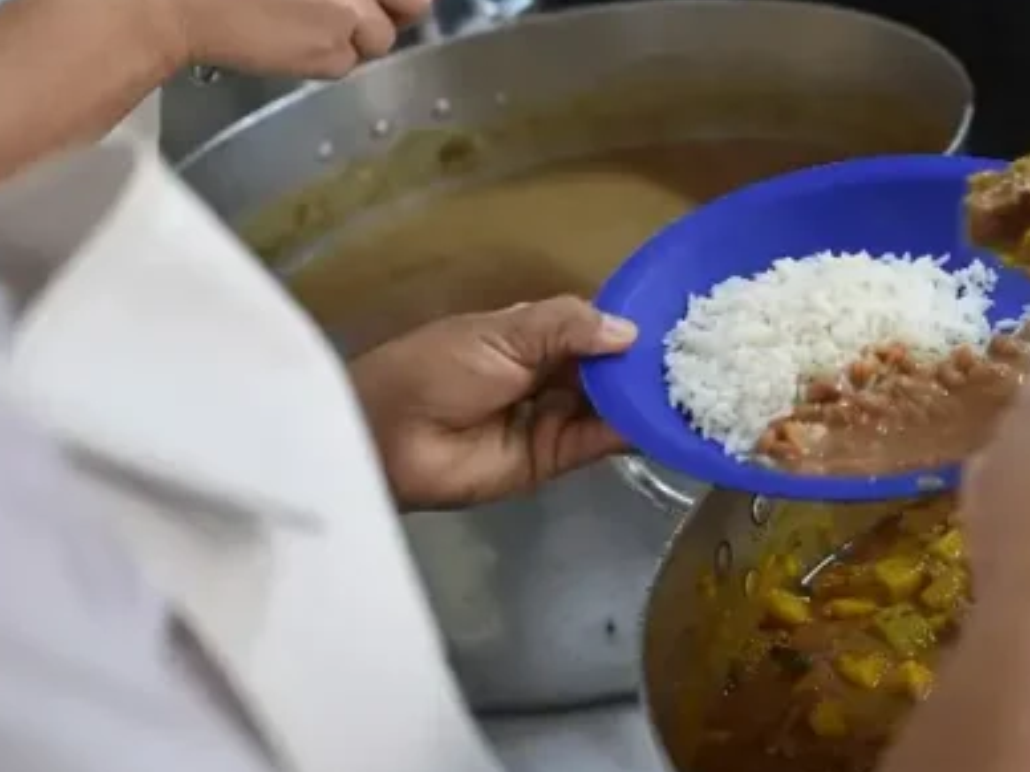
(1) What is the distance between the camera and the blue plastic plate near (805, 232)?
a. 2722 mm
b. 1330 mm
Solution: b.
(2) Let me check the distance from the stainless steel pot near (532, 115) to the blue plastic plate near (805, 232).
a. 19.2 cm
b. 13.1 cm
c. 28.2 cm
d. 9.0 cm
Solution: c.
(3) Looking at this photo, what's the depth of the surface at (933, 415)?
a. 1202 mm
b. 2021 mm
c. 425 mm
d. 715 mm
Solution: a.
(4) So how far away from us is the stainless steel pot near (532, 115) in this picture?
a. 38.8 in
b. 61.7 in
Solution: b.
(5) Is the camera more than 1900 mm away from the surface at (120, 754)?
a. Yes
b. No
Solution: b.
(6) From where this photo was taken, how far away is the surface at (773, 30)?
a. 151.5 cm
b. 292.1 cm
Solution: a.
